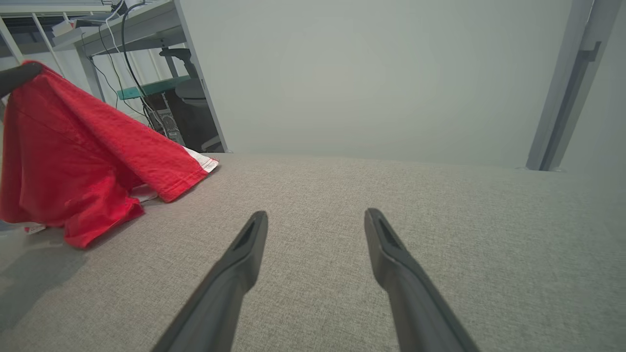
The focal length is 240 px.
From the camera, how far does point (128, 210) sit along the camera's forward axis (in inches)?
12.41

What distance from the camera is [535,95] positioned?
0.49 m

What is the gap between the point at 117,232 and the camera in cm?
30.2

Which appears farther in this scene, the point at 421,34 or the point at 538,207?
the point at 421,34

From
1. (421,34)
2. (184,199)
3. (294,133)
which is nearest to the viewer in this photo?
(184,199)

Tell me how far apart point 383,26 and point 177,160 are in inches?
20.32

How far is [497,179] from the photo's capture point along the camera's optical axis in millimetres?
306

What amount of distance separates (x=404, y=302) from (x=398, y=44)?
0.61m

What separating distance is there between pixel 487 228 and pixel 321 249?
0.522ft

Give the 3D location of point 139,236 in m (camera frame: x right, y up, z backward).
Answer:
(-0.208, -0.074, -0.288)

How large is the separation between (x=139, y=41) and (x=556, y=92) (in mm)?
1342

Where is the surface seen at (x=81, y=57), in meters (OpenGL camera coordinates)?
(-1.177, 0.597, -1.183)

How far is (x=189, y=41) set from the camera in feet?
2.58

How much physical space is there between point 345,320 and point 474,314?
8.6cm

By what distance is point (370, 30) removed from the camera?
0.56 metres

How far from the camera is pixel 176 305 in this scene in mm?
201

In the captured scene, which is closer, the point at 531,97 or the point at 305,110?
the point at 531,97

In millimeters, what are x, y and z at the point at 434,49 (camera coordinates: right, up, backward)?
(268, 276, -530)

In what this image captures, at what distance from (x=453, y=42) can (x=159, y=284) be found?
0.65m

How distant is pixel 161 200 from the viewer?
36.1 centimetres

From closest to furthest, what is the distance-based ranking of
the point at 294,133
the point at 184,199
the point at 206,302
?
the point at 206,302
the point at 184,199
the point at 294,133

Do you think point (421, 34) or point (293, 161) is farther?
point (421, 34)

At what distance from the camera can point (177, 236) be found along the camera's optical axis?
10.87 inches
